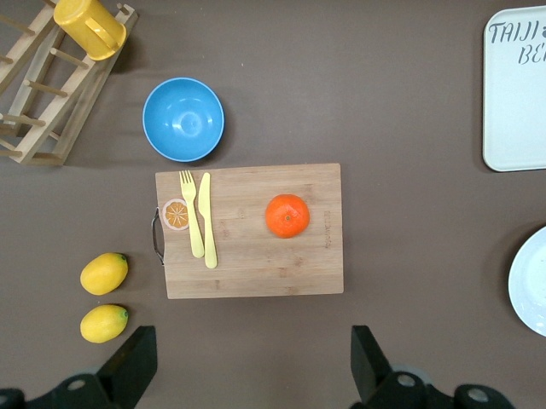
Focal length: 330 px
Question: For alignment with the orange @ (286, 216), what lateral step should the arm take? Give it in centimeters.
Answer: Roughly 2.6 cm to the right for the orange @ (286, 216).

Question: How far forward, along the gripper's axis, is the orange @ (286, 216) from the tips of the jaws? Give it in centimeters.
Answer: 37.0 cm more.

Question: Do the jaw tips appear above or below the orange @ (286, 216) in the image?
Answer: In the image, the jaw tips are below the orange @ (286, 216).

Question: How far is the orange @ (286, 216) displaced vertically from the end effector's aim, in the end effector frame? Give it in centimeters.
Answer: Jog 1.6 cm up.

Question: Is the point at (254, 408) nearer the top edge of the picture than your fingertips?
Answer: No.

